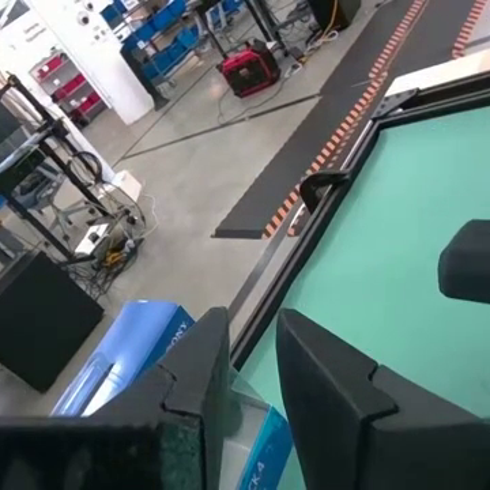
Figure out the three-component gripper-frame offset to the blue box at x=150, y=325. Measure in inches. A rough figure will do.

2 inches to the left, then 4 inches down, then 8 inches forward

